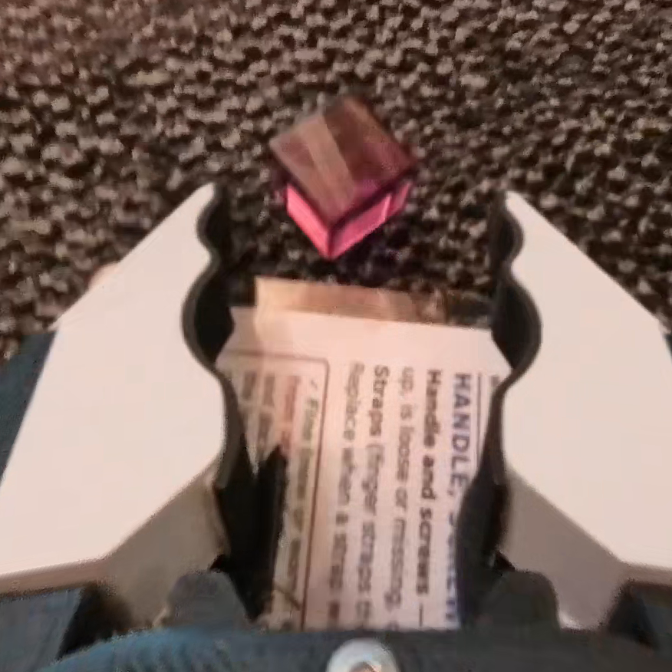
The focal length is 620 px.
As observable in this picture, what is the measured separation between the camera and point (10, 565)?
0.07 m

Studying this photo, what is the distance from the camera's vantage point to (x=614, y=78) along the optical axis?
162 millimetres

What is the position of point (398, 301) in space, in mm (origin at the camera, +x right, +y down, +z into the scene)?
(16, -10, 151)

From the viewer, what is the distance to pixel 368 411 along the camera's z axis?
0.480ft

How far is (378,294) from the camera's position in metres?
0.15

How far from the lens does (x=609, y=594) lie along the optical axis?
0.07 metres

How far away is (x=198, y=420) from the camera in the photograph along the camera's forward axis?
81 mm

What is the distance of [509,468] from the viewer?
0.07m

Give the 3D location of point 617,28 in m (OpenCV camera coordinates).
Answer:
(0.083, -0.090, 0.164)

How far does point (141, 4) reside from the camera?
16.5 cm

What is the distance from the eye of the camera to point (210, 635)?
58mm
